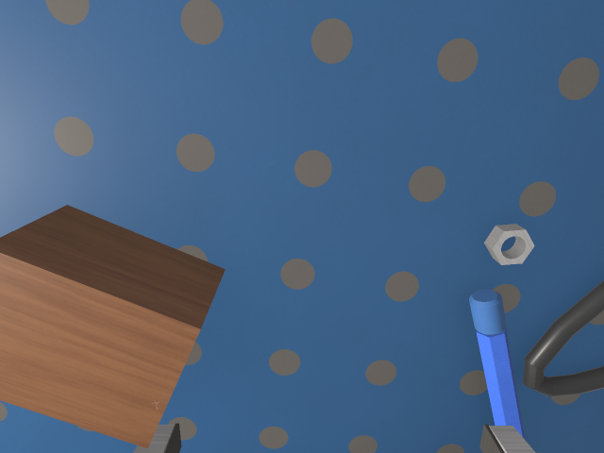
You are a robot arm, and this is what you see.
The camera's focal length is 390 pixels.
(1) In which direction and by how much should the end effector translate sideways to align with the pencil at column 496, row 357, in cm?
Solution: 4.6 cm right or so.
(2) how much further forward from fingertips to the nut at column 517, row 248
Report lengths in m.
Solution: 0.007 m or so.
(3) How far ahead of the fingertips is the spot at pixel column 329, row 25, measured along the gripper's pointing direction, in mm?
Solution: 8 mm forward.
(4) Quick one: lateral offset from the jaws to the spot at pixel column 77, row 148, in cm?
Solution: 6.5 cm left or so.
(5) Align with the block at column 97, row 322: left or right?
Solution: Left.
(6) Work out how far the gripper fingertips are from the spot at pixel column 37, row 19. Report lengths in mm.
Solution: 131 mm away.
